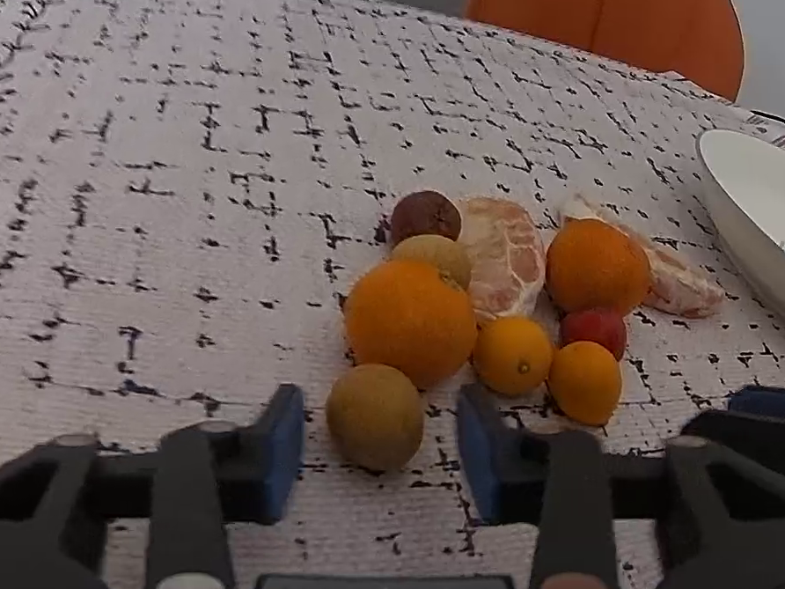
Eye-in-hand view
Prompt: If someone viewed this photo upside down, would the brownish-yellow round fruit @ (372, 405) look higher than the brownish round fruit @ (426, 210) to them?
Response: yes

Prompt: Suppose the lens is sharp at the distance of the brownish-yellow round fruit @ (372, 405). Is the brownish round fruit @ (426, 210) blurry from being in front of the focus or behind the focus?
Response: behind the focus

